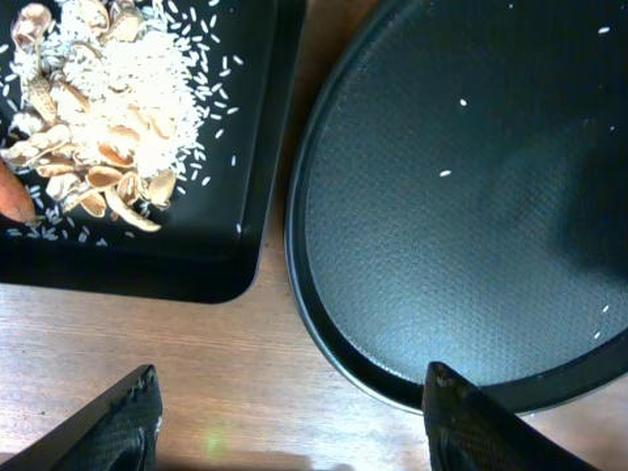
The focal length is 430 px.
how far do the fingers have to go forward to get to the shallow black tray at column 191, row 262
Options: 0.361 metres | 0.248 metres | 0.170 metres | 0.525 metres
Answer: 0.170 metres
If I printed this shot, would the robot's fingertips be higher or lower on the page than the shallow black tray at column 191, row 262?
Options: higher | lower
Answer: lower
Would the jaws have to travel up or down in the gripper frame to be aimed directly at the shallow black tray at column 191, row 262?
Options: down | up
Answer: down
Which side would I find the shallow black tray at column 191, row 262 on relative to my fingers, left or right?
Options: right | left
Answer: left
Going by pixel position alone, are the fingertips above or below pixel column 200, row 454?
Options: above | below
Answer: above
